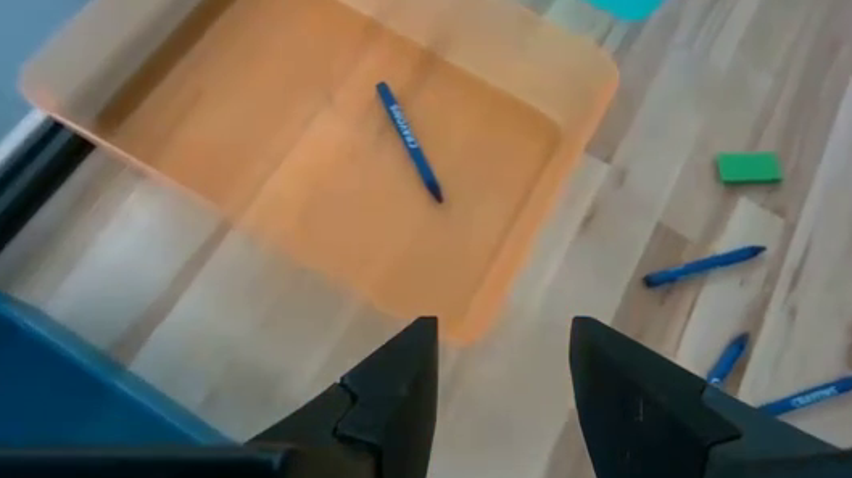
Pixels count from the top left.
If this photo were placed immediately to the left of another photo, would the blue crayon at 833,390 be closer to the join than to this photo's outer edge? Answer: yes
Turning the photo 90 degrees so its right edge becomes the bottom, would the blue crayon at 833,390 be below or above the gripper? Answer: below
